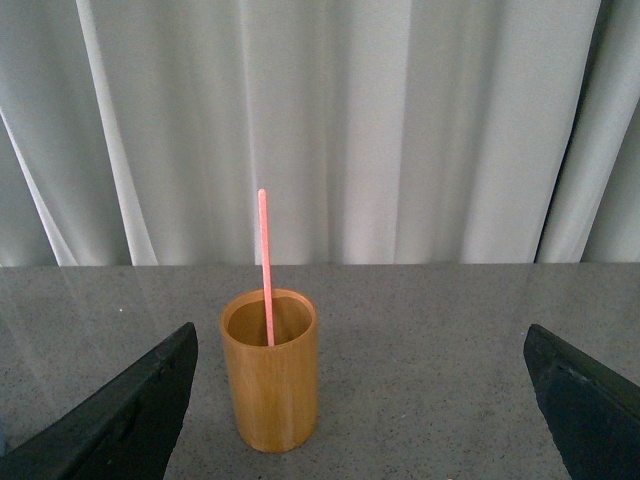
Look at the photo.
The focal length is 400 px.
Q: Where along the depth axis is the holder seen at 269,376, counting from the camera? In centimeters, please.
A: 31.9 centimeters
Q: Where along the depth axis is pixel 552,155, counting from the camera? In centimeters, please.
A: 56.3 centimeters
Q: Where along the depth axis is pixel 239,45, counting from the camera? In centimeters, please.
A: 48.1 centimeters
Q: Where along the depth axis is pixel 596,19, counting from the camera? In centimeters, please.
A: 50.1 centimeters
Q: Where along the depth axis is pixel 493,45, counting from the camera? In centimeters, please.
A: 50.3 centimeters
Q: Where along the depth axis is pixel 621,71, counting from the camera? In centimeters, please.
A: 49.9 centimeters
